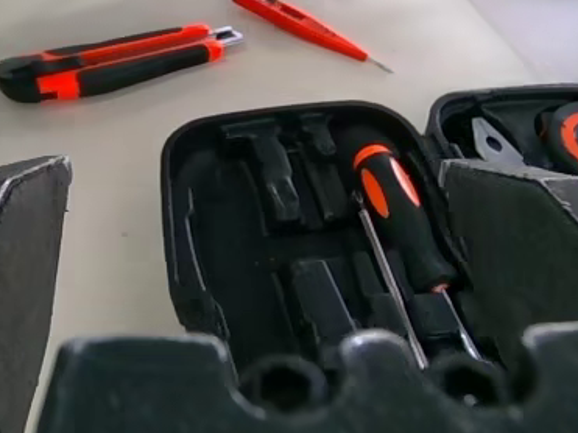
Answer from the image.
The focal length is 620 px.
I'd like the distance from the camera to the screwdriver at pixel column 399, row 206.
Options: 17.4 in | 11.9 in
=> 11.9 in
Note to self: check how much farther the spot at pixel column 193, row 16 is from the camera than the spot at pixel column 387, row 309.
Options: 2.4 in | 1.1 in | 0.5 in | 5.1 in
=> 5.1 in
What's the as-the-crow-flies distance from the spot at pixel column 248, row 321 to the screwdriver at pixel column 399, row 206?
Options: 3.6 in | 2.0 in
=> 3.6 in
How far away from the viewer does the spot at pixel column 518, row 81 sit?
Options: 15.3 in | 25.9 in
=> 15.3 in
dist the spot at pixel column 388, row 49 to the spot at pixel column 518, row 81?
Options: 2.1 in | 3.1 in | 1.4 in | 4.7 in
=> 3.1 in
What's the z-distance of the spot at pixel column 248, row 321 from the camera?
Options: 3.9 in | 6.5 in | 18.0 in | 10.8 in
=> 10.8 in
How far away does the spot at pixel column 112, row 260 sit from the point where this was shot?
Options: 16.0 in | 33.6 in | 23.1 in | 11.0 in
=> 11.0 in
